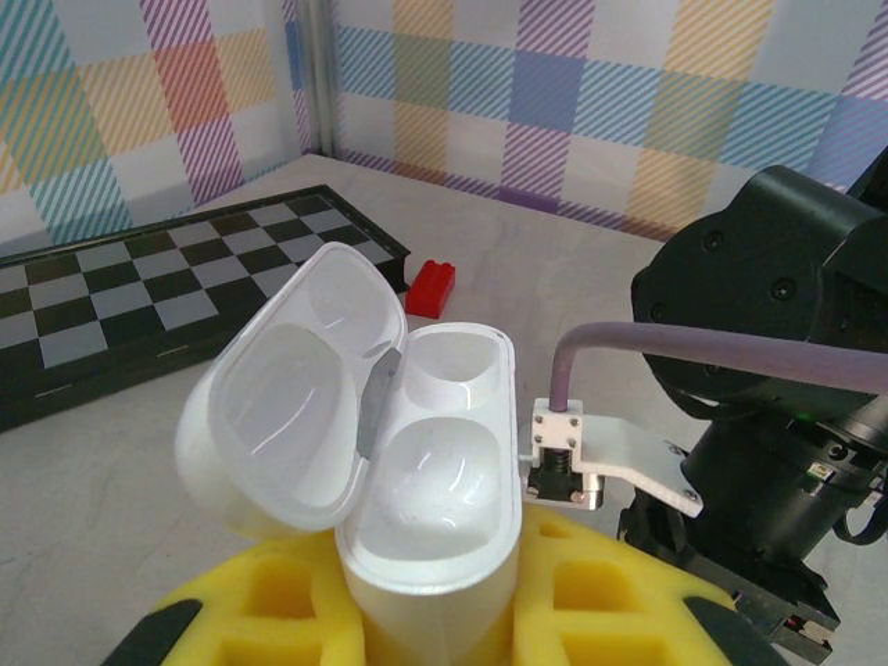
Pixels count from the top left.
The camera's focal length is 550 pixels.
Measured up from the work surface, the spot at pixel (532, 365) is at 0 mm.
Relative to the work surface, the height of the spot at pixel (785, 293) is 219 mm.
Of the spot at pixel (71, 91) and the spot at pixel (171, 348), the spot at pixel (71, 91) is higher.
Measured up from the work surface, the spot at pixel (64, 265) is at 41 mm.
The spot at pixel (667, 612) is 238 mm above the work surface.
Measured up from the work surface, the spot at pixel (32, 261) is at 41 mm.
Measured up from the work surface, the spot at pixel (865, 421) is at 162 mm.
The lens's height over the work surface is 297 mm.
